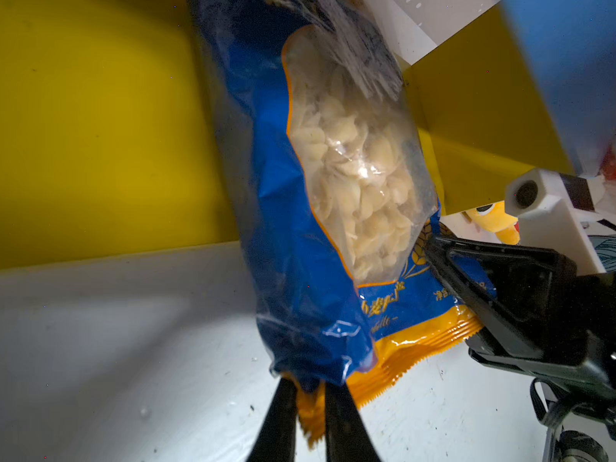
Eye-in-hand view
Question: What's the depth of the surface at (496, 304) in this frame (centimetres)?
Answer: 15.2 cm

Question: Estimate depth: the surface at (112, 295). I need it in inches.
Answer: 4.0 in

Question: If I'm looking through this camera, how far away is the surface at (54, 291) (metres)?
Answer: 0.092 m

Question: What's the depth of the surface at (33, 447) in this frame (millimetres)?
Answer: 84 mm

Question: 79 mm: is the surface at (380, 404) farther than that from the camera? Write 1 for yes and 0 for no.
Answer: 1

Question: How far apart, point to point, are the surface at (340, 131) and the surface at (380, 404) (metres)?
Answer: 0.183 m

